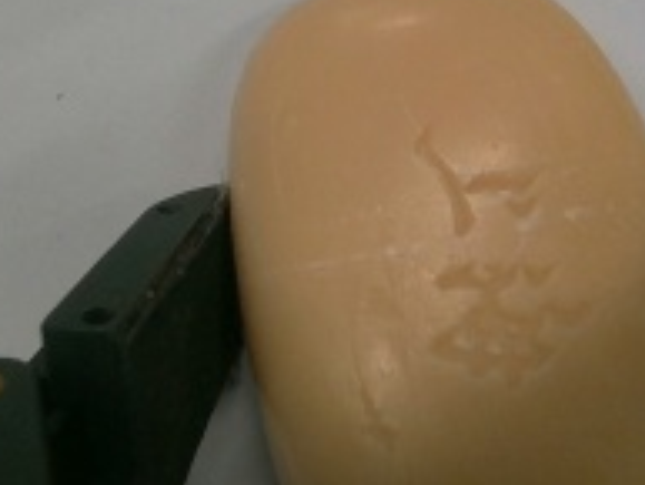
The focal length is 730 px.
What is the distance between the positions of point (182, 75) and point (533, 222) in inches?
2.65

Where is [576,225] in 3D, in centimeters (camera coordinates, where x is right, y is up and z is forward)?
(2.7, 0.2, 7.5)

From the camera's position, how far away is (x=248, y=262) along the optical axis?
8.2 centimetres

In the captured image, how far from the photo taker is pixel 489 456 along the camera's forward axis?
0.228ft

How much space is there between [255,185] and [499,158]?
0.090ft

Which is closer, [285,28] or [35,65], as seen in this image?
[285,28]

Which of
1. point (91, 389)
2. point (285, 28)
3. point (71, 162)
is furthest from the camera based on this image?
point (71, 162)

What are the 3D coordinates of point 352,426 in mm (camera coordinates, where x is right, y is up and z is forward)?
(3, -18, 72)

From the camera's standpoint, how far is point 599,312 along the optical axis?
0.238 ft

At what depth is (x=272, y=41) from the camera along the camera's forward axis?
91 mm

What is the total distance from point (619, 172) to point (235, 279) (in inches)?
1.85

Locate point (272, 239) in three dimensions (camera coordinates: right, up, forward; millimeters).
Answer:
(-5, 0, 80)

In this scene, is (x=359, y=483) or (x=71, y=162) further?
(x=71, y=162)

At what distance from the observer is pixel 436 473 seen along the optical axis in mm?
70

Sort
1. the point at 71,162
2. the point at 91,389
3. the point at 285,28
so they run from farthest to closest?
the point at 71,162 → the point at 285,28 → the point at 91,389

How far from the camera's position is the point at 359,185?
7.9 cm

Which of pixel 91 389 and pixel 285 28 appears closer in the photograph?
pixel 91 389

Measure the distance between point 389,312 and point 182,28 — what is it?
0.230 ft

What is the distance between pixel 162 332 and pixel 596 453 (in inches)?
1.72

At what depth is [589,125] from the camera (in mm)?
80

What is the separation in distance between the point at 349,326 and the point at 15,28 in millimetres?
84

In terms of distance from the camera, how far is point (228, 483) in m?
0.102

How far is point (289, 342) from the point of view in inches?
2.98
